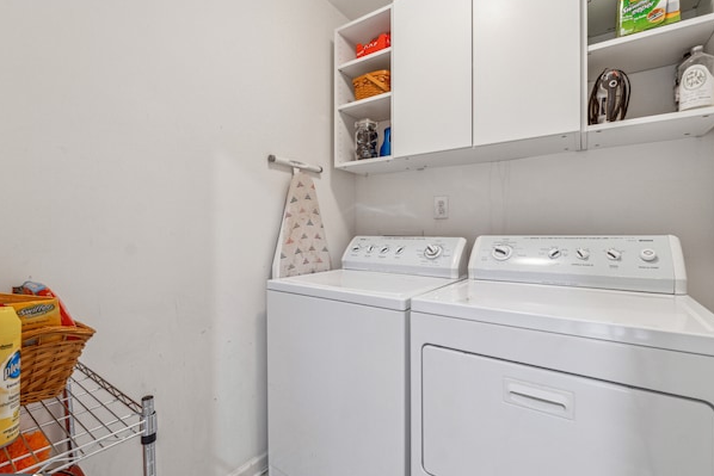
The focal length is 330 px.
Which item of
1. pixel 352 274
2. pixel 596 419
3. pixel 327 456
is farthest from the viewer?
pixel 352 274

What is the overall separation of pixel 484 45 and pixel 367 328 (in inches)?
49.5

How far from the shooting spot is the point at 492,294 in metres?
1.16

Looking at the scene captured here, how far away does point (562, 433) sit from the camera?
2.71 feet

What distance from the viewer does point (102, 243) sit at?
1064mm

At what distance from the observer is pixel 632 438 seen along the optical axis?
0.75 metres

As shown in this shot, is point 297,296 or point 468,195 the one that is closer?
point 297,296

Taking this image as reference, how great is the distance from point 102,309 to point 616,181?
201cm

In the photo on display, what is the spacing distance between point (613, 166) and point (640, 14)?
55cm

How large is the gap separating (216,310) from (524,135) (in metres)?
1.44

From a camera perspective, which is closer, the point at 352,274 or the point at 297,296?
the point at 297,296

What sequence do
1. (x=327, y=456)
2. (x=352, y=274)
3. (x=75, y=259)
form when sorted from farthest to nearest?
(x=352, y=274)
(x=327, y=456)
(x=75, y=259)

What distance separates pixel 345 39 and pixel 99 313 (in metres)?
1.80

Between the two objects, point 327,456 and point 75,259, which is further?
point 327,456

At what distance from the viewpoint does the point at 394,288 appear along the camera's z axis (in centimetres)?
127

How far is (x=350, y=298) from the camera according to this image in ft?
3.87

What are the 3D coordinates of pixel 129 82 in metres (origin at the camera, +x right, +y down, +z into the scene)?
(-0.76, -0.52, 1.13)

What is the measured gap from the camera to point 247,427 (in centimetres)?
150

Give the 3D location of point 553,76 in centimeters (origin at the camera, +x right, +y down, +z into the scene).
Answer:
(74, -61, 128)

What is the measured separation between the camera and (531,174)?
1631 mm

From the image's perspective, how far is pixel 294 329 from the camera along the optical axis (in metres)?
1.35

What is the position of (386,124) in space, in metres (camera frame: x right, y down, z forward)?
(0.18, -0.71, 2.11)

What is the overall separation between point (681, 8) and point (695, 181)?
26.4 inches
